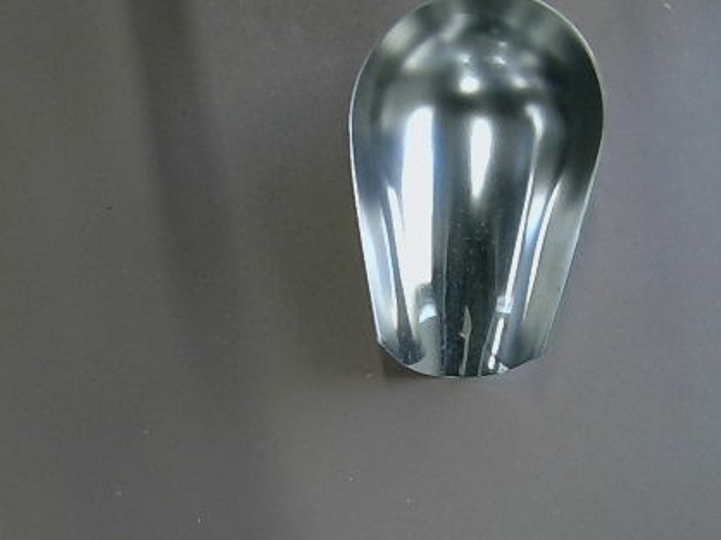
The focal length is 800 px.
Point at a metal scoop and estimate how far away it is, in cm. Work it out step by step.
Position in the image: (476, 202)
Opposite edges: (351, 174), (595, 174)
Size in pixels = 595 − 351 = 244 px
Actual size ≈ 9.5 cm
Depth = focal length × actual size ÷ size in pixels = 800 × 9.5 ÷ 244 = 31.1 cm
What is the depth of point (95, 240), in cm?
34.1
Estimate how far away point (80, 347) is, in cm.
34.2
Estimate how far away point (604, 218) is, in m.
0.341
